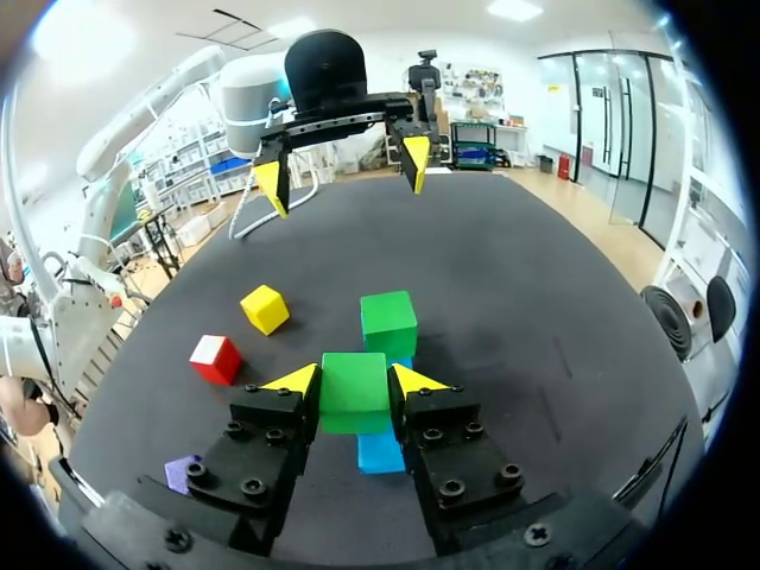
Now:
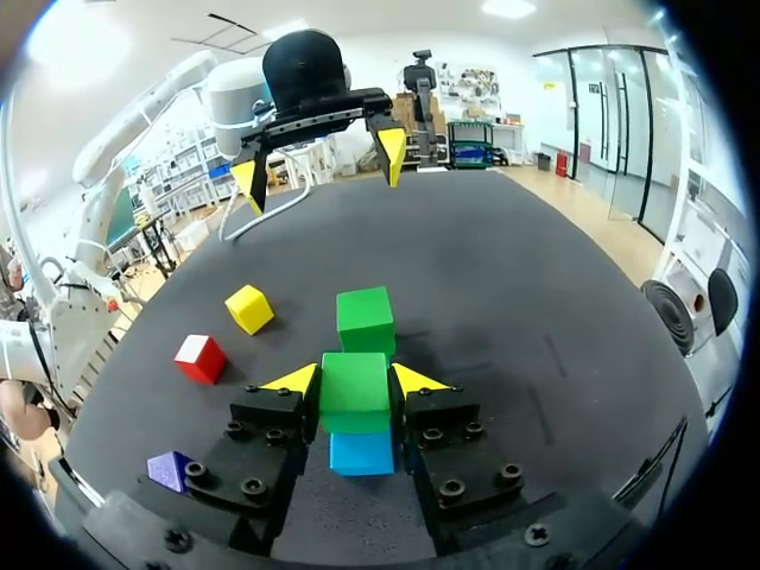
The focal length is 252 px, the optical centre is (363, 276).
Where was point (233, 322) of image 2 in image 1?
[248, 322]
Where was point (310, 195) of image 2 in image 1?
[318, 194]
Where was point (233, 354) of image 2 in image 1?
[250, 355]
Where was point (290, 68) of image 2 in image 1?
[313, 69]
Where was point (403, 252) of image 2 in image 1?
[415, 254]
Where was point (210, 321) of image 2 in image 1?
[224, 321]
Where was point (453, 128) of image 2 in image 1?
[456, 129]
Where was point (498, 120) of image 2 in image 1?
[501, 121]
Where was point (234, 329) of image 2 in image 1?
[250, 329]
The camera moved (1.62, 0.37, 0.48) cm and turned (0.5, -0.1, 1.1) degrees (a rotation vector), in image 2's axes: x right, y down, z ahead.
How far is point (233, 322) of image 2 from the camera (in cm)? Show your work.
In image 1: (248, 322)
Lens distortion: too large to triangulate
Estimated depth ~ 23.0 cm
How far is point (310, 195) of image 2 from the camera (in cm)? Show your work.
In image 1: (318, 194)
Lens distortion: small
Corrected for the turn = (318, 194) rotated by (-0.5, 0.1, -1.1) degrees = (317, 197)
Shift in x = 317 - 310 = 7 px, too small to triangulate
Estimated depth ~ 52.8 cm
